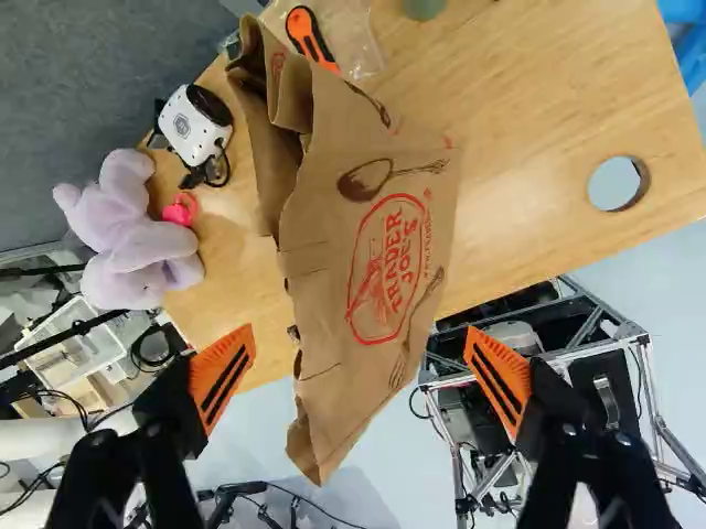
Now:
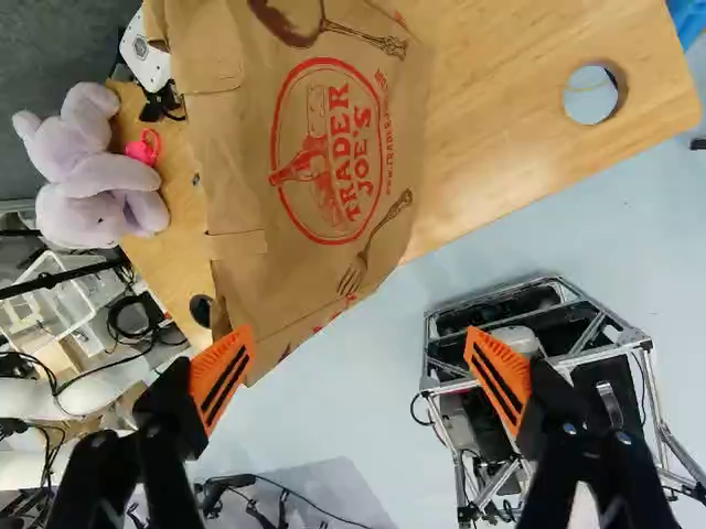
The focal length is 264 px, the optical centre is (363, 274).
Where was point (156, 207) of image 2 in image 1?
[193, 266]
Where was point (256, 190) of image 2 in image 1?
[336, 332]
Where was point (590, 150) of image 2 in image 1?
[611, 234]
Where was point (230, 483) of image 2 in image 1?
[240, 490]
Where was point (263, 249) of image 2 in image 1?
[338, 376]
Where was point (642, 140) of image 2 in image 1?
[660, 227]
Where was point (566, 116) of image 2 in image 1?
[589, 204]
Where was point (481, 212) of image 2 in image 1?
[507, 282]
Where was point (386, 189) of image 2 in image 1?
[424, 272]
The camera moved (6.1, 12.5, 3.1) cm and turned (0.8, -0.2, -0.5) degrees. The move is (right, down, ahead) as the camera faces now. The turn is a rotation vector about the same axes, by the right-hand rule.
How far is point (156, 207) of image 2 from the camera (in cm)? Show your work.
In image 1: (193, 266)
Lens distortion: small
With the camera's turn undone = (193, 266) rotated by (-0.8, 0.2, 0.5) degrees = (194, 268)
Disparity in y = 268 - 207 = 61 px
Pixels from centre = 268 - 274 = -6 px
Depth = (focal length · move down - pixels from centre · move ahead) / disparity = (264 · 12.5 - (-6) · 3.1) / 61 = (3300 - (-18.6)) / 61 = 3318.6 / 61 = 54.4 cm
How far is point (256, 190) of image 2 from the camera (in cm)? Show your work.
In image 1: (336, 332)
Lens distortion: small
With the camera's turn undone = (336, 332) rotated by (-0.8, 0.2, 0.5) degrees = (336, 336)
Disparity in y = 336 - 190 = 146 px
Pixels from centre = 336 - 274 = 62 px
Depth = (focal length · move down - pixels from centre · move ahead) / disparity = (264 · 12.5 - 62 · 3.1) / 146 = (3300 - 192.2) / 146 = 3107.8 / 146 = 21.3 cm
